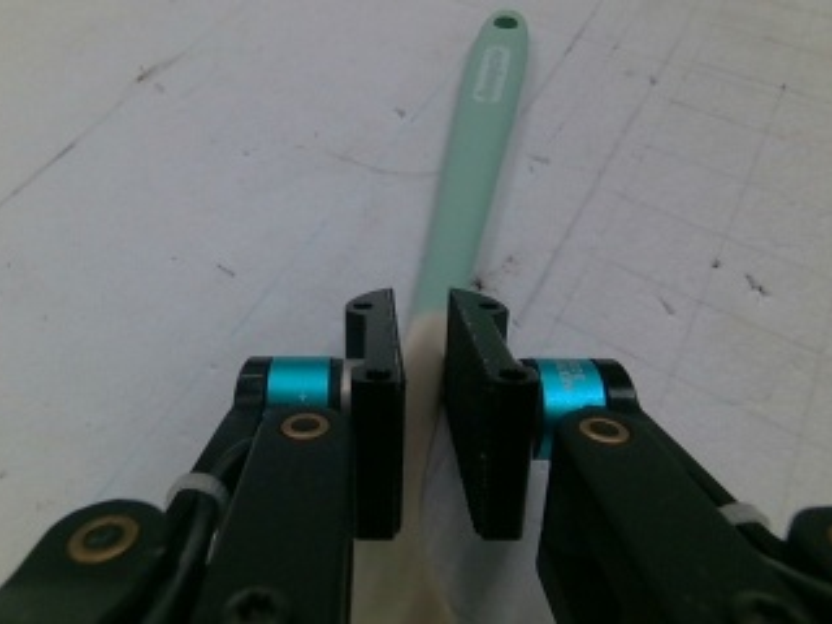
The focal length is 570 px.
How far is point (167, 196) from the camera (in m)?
0.14
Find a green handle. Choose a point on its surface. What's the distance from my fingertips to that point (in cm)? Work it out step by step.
Where the fingertips would meet: pixel (415, 349), depth ≈ 11.4 cm
Green handle: pixel (495, 63), depth ≈ 15.9 cm
Forward = object depth - fingertip depth = 15.9 - 11.4 = 4.5 cm
Right of the fingertips ≈ 2.7 cm
Down from the fingertips ≈ -7.8 cm
Straight-line distance = sqrt(forward^2 + right^2 + down^2) = sqrt(4.5^2 + 2.7^2 + (-7.8)^2) = 9.4 cm
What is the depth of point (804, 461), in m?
0.10
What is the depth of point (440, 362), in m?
0.10
